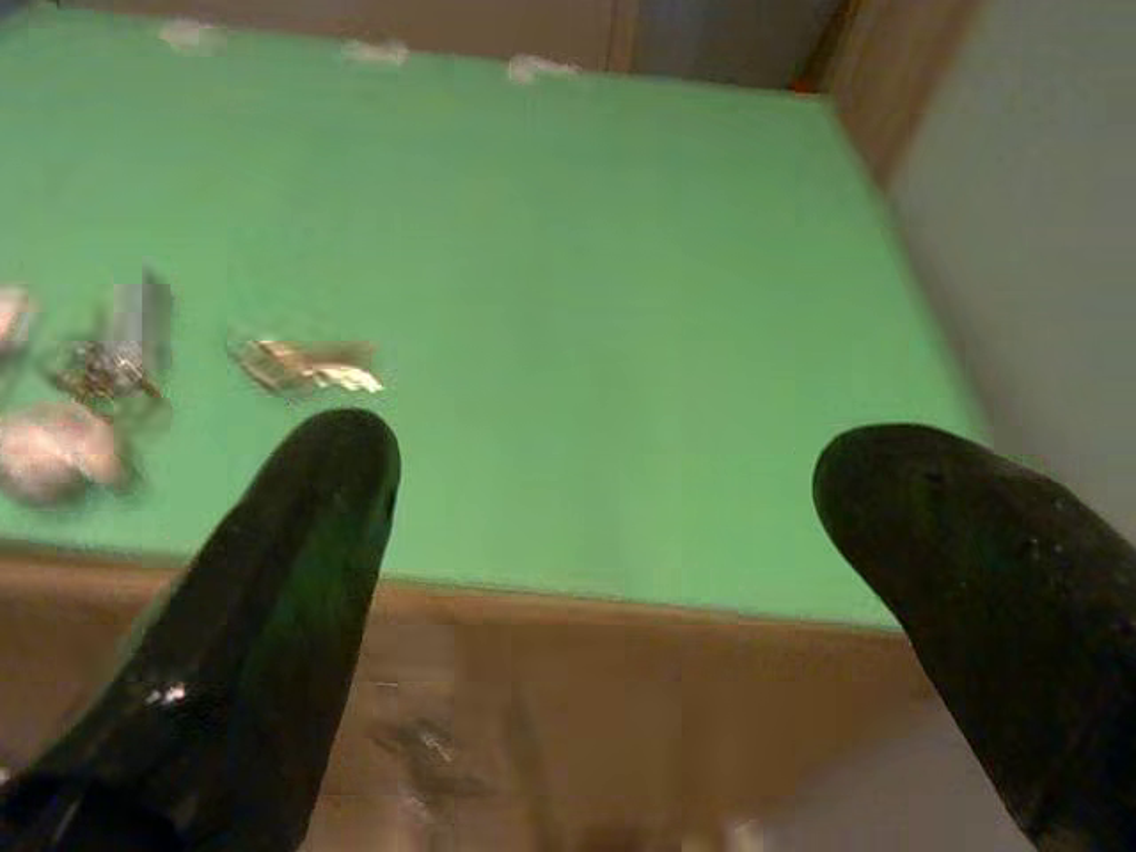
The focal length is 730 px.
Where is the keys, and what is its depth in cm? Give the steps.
Location: (307, 362)
Endpoints: (240, 366), (370, 366)
Span in the image = 370 - 240 = 130 px
Physical span ~ 5.1 cm
Distance = focal length * physical span / span in the image = 730 * 5.1 / 130 = 28.6 cm
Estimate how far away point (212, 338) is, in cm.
31.0
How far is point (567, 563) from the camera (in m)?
0.254
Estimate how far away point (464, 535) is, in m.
0.257
